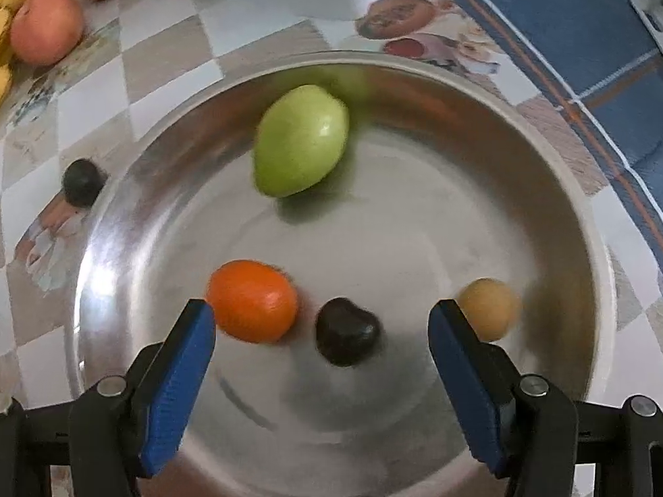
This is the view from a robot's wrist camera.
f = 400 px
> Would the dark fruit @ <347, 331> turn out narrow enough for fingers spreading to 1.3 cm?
No
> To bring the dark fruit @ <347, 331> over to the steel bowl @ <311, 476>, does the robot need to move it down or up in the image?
down
